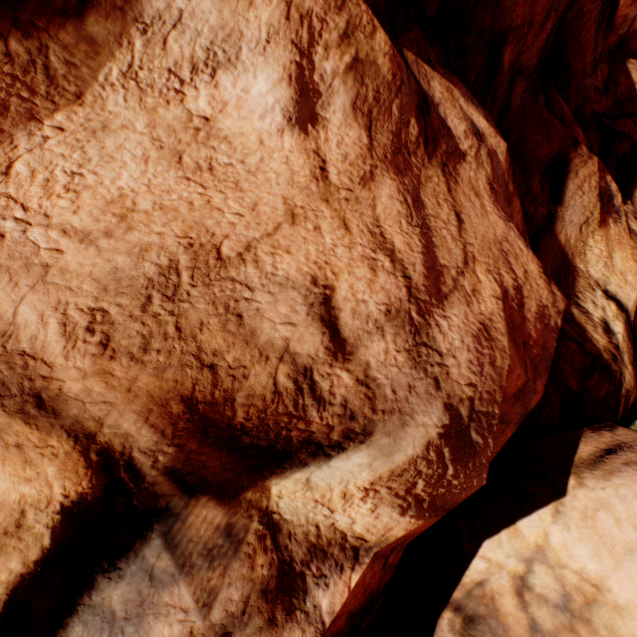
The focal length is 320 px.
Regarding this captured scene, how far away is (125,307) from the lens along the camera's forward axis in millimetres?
1617

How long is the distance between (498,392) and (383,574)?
174cm

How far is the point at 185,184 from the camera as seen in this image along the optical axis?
6.80 ft

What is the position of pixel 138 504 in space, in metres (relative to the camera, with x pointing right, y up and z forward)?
(-1.00, -1.03, 1.77)

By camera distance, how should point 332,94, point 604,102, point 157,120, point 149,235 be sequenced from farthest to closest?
point 604,102
point 332,94
point 157,120
point 149,235

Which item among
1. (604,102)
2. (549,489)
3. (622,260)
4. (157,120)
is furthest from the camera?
(604,102)

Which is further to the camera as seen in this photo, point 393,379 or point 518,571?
point 518,571

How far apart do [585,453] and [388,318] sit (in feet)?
10.3

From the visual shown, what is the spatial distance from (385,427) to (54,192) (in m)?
2.28

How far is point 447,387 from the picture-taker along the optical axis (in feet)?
6.90

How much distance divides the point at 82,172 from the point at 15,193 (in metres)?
0.34

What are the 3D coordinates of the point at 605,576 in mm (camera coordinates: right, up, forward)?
(2294, -2064, 2545)

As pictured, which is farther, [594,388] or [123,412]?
[594,388]

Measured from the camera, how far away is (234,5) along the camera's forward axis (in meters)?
2.34

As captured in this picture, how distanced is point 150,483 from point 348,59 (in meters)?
3.35

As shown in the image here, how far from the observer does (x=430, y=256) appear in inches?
101

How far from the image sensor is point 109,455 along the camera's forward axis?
1.65 meters

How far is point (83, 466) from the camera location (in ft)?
5.43

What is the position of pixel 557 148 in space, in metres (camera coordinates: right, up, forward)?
(4.16, 2.95, 5.54)

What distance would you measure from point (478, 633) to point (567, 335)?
4220 millimetres

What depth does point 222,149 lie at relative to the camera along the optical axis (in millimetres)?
2275

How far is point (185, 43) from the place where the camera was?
2.28 metres

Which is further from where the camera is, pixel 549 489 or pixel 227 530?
pixel 549 489
